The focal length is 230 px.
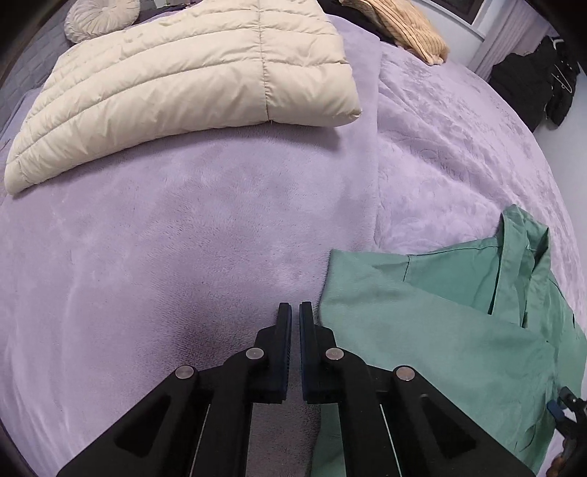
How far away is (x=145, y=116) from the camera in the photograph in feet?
0.360

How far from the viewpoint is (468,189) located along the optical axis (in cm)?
20.4

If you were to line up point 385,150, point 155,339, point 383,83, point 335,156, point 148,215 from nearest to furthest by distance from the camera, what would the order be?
1. point 155,339
2. point 148,215
3. point 335,156
4. point 385,150
5. point 383,83

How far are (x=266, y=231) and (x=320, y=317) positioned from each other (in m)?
0.060

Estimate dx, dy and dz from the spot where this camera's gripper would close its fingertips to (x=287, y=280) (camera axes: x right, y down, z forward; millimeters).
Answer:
(-4, -17, 0)

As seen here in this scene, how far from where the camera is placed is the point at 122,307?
10.3 centimetres

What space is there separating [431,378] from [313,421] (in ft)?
0.282

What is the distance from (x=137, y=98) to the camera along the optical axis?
0.328 ft

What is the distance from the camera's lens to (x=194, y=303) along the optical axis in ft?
0.371

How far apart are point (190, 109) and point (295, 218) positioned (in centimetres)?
10.3

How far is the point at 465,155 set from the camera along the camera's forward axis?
21.2 cm

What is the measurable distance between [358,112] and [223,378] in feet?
0.570

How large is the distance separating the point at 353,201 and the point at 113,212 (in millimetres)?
178

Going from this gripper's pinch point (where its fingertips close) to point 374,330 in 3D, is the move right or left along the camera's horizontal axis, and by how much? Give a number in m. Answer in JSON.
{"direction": "right", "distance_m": 0.049}

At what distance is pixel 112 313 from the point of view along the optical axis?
0.101 metres

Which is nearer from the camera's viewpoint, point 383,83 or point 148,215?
point 148,215

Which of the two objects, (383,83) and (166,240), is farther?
(383,83)

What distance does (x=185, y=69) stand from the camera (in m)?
0.099

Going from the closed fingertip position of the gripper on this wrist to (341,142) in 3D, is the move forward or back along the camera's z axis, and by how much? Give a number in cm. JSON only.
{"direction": "forward", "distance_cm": 4.6}

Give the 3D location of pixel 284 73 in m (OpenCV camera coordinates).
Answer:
(-0.007, -0.112, 0.112)

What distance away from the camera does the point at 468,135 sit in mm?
268

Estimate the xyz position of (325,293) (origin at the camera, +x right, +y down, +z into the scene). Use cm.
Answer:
(1.9, 2.6, 13.5)

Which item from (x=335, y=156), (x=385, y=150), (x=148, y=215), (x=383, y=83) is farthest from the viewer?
(x=383, y=83)

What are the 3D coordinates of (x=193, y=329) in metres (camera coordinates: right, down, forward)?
(-0.055, 0.043, 0.109)

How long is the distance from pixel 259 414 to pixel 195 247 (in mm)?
103

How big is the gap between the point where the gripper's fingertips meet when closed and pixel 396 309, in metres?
0.066

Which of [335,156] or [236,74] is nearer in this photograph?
[236,74]
